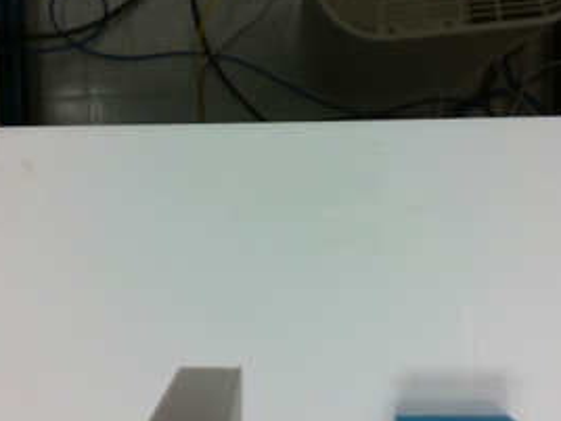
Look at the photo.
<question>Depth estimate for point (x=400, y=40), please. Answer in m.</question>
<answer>0.898 meters</answer>
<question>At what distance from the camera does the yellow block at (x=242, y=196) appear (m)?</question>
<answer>yellow block not visible</answer>
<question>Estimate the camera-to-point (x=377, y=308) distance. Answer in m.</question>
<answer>0.405 meters</answer>
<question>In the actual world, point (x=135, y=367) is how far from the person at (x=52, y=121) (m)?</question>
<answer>not visible</answer>
